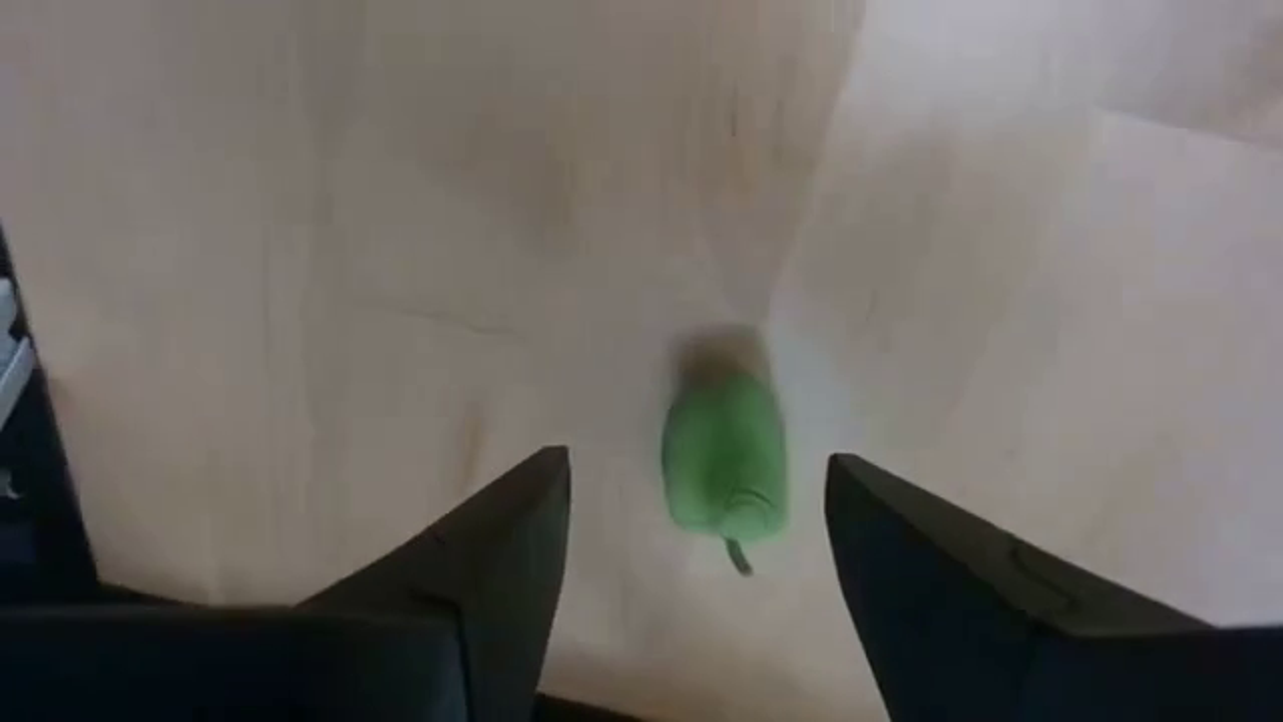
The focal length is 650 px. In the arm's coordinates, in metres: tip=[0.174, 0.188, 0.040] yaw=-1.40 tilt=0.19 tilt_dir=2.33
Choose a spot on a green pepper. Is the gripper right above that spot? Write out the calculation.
Green pepper: at (724, 460)
Going straight down, the gripper lands at: (721, 371)
Error right in the image ~ 0.003 m
Error up in the image ~ -0.012 m
Image right, in the arm's axes = (cos(yaw), sin(yaw)) = (cos(-1.40), sin(-1.40)) = (0.170, -0.985)
Image up, in the arm's axes = (-sin(yaw), cos(yaw)) = (0.985, 0.170)
Move = error right * image right + error up * image up = 0.003 * (0.170, -0.985) + (-0.012) * (0.985, 0.170) = (-0.011, -0.005) m
Target = tip + move = (0.174, 0.188) + (-0.011, -0.005) = (0.163, 0.183) m
Distance to move = sqrt((-0.011)**2 + (-0.005)**2) = 0.012 m
Lined up (within 0.02 m)? 0.012 < 0.02, so yes
